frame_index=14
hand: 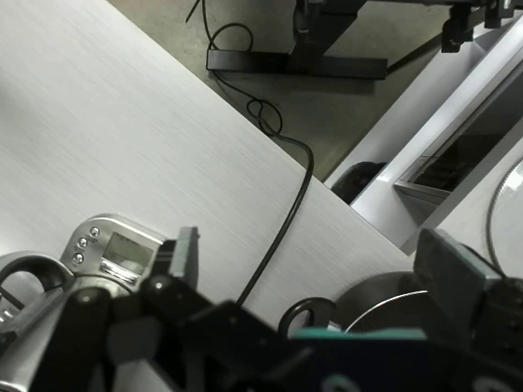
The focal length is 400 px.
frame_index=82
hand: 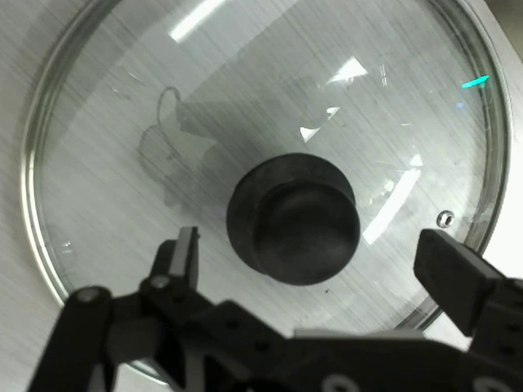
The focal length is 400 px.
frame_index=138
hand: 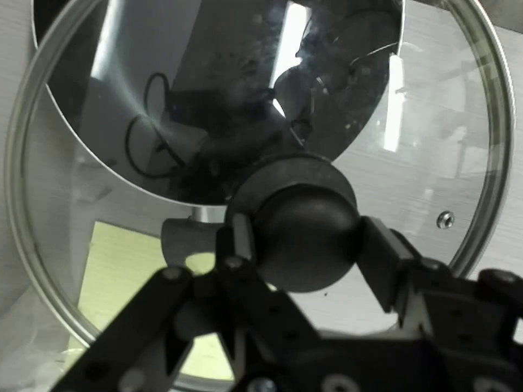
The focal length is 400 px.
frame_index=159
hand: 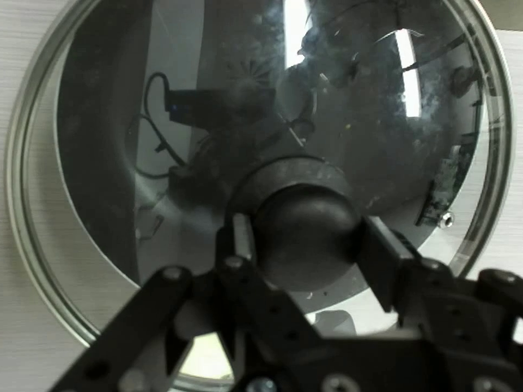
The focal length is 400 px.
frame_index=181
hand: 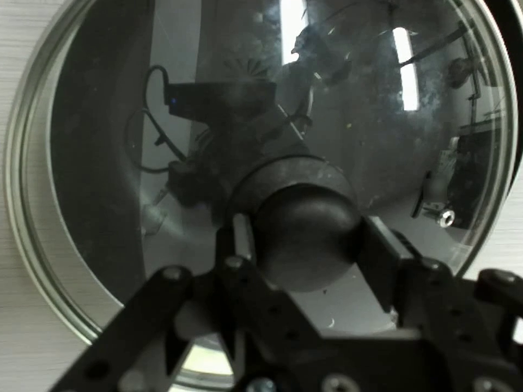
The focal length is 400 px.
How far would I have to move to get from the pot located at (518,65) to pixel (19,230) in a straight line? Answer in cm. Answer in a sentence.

That's roughly 26.3 cm.

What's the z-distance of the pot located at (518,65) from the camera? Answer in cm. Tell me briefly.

Estimated at 21.7 cm.

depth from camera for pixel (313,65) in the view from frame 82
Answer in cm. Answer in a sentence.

Its depth is about 20.7 cm.

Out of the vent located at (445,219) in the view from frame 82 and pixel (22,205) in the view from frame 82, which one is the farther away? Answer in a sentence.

The vent located at (445,219) in the view from frame 82 sits farther back.

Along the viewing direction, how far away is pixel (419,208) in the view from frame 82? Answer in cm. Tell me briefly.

Estimated at 24.1 cm.

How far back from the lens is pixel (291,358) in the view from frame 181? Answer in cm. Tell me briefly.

8.2 cm.

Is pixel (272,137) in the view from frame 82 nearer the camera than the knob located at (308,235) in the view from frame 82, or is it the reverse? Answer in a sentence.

That would be the knob located at (308,235) in the view from frame 82.

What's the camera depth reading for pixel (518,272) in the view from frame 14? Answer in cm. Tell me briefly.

Approximately 59.3 cm.

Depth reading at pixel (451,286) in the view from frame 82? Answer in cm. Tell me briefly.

Around 14.1 cm.

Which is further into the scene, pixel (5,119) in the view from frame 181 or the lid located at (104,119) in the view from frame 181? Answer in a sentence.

Pixel (5,119) in the view from frame 181 is more distant.

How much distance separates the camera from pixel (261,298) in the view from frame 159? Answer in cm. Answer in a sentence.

Pixel (261,298) in the view from frame 159 sits about 10.2 cm away.

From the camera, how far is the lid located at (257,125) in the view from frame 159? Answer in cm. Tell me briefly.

Estimated at 19.8 cm.

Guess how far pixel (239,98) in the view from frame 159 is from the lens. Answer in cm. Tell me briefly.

Estimated at 19.2 cm.

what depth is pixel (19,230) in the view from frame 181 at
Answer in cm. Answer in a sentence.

I'd estimate 18.3 cm.

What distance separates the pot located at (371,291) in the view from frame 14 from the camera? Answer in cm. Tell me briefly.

Maybe 53.5 cm.

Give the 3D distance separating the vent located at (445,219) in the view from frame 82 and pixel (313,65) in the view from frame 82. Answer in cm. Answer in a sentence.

They're about 12.2 cm apart.

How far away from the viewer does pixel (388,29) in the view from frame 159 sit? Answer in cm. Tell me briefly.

19.7 cm or so.

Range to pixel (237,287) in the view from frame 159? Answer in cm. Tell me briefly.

11.3 cm or so.

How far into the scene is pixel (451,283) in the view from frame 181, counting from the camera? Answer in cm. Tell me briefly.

Estimated at 12.0 cm.

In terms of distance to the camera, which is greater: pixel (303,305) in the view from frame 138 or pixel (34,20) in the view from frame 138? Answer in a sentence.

Pixel (303,305) in the view from frame 138 is farther.

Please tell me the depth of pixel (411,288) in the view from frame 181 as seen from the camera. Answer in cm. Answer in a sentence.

That's 11.8 cm.

